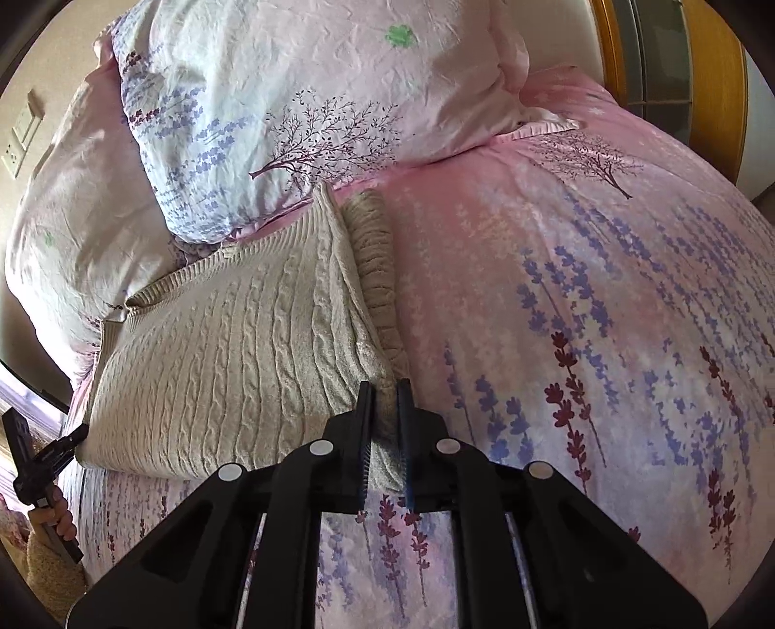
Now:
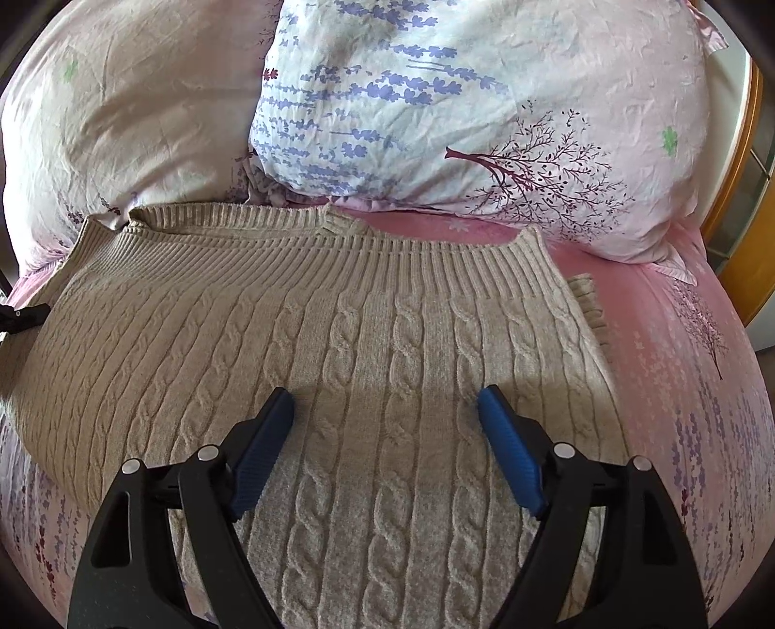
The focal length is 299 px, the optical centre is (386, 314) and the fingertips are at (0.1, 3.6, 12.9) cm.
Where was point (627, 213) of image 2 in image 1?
[401, 118]
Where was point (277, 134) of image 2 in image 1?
[176, 219]
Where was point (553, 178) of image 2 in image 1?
[320, 142]
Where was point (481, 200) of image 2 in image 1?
[295, 186]
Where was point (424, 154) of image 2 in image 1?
[242, 185]
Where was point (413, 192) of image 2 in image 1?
[259, 208]
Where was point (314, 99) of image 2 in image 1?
[178, 191]
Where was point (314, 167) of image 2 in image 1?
[203, 226]
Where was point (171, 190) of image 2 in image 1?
[143, 278]
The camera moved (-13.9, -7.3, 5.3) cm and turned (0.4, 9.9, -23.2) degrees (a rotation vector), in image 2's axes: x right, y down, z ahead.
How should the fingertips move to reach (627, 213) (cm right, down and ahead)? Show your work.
Same point in image 1: (401, 118)
Lens distortion: too large to triangulate
Depth ≈ 15.8 cm
Right of the camera ≈ 17.8 cm
Down from the camera ≈ -7.5 cm
From the fingertips = (right, down, depth) - fingertips = (17.8, -7.5, 15.8) - (0.1, 3.6, 12.9) = (17.7, -11.1, 2.9) cm
Between the fingers? no
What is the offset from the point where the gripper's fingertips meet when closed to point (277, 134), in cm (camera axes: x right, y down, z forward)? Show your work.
Same point in image 1: (176, 219)
Lens distortion: too large to triangulate
Depth ≈ 16.9 cm
Right of the camera ≈ -7.6 cm
Down from the camera ≈ -12.4 cm
From the fingertips = (right, down, depth) - fingertips = (-7.6, -12.4, 16.9) - (0.1, 3.6, 12.9) = (-7.7, -16.0, 4.0) cm
Between the fingers? no
